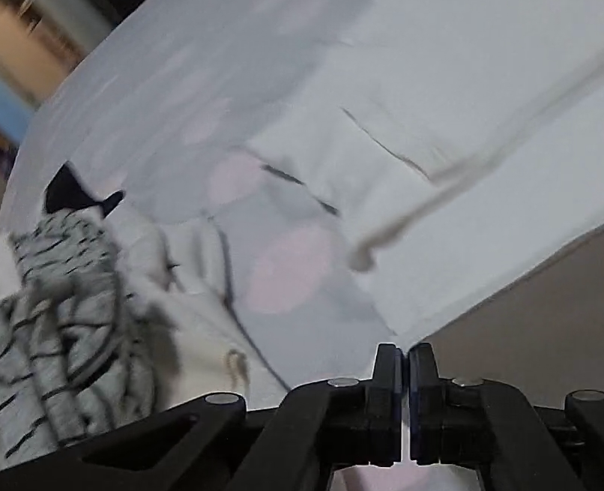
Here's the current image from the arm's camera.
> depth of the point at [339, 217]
about 14.4 inches
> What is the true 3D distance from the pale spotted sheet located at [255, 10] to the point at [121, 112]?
about 10.6 inches
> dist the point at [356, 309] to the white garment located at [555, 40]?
about 8.9 inches
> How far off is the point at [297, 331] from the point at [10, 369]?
about 6.6 inches
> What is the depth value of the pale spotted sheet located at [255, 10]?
about 29.1 inches
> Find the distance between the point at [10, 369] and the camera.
about 10.3 inches
